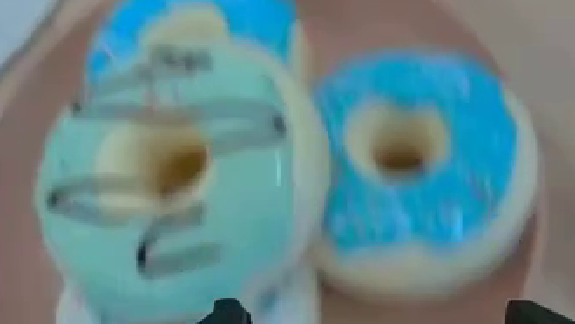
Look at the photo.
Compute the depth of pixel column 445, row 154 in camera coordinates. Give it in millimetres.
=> Roughly 162 millimetres from the viewpoint.
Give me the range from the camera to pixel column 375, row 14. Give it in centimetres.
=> Its depth is about 21 centimetres.
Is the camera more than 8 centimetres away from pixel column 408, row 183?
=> Yes.
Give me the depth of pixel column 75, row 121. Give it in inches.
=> I'd say 6 inches.
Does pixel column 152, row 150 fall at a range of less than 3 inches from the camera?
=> No.
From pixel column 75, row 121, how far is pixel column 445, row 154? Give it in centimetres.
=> Approximately 10 centimetres.
